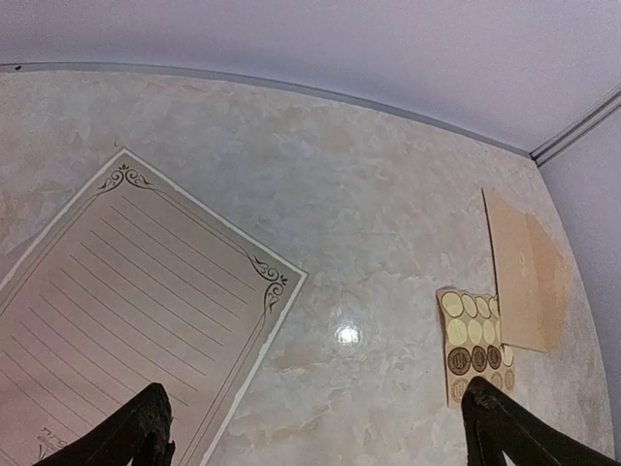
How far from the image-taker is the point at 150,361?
195 millimetres

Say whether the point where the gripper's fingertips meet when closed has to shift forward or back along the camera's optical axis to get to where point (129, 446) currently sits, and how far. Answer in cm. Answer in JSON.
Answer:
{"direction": "back", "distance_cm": 2.7}

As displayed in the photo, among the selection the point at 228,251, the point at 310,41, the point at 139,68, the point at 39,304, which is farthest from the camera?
the point at 310,41

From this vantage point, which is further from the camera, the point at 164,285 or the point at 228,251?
the point at 228,251

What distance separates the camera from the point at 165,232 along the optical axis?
9.29 inches

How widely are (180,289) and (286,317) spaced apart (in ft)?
0.261

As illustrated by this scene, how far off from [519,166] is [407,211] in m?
0.356

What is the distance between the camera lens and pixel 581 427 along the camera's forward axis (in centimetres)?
34.5

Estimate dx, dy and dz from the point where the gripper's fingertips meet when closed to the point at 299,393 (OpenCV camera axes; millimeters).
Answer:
(-10, 63, 133)

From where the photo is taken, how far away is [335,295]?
0.898 ft

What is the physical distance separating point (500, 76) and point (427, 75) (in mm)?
124

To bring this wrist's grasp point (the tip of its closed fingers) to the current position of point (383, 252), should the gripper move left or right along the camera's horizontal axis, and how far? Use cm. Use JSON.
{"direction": "right", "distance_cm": 6.5}

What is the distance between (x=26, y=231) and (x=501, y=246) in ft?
1.643

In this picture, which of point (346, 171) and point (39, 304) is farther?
point (346, 171)

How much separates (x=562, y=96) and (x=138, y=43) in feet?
2.120

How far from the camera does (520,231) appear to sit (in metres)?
0.438

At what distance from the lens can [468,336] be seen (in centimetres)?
30.8

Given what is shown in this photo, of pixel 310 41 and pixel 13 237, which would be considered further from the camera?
pixel 310 41

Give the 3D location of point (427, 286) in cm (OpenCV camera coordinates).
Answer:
(11.3, 5.2, 31.9)

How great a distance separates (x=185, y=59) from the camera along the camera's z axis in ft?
1.036

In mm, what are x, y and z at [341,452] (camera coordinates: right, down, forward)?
(22, 162, 218)

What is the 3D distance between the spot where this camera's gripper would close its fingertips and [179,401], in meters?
0.142

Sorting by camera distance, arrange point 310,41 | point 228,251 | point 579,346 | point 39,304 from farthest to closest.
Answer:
point 579,346 → point 310,41 → point 228,251 → point 39,304

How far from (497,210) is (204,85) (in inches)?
15.95

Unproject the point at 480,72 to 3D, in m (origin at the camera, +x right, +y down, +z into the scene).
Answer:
(0.234, -0.224, 0.401)

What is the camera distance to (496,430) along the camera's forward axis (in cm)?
7.2

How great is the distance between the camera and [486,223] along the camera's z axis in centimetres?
41.1
